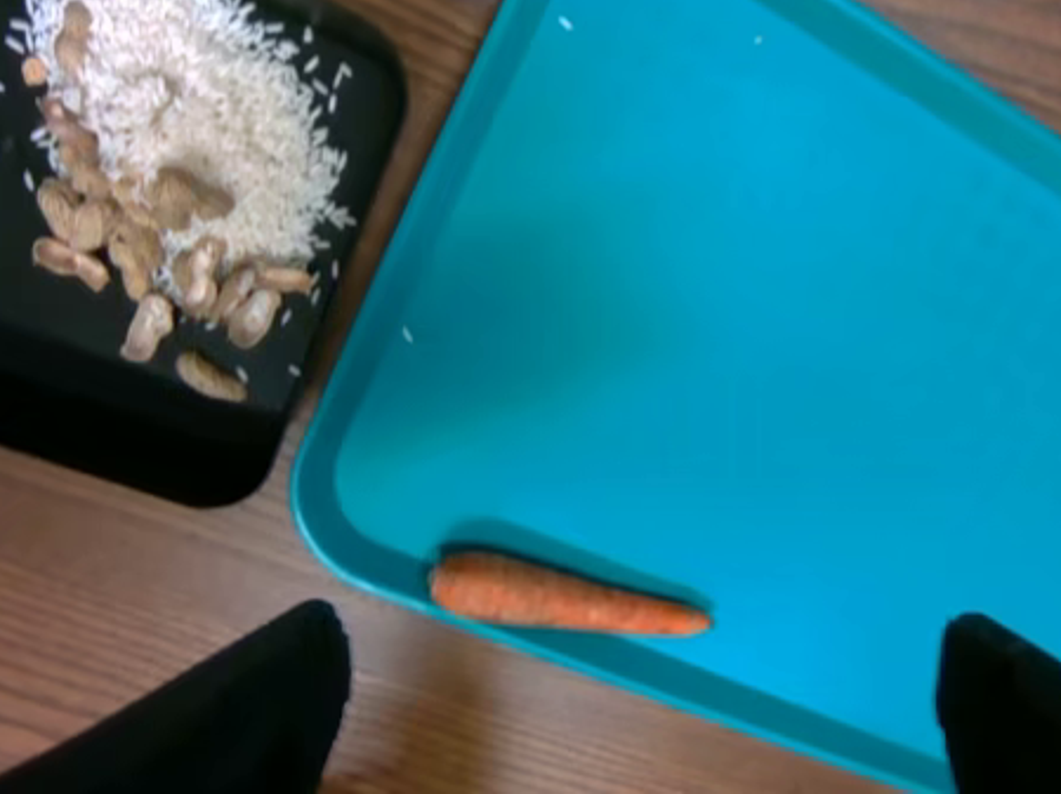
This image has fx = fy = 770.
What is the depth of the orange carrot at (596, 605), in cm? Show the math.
Actual size ≈ 12.9 cm
Endpoints: (430, 577), (709, 624)
Size in pixels = √((709 - 430)² + (624 - 577)²) = 283 px
Distance from the camera = focal length × actual size / size in pixels = 770 × 12.9 / 283 = 35.1 cm
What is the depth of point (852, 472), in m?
0.36
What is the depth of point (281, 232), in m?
0.29
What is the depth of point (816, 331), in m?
0.34
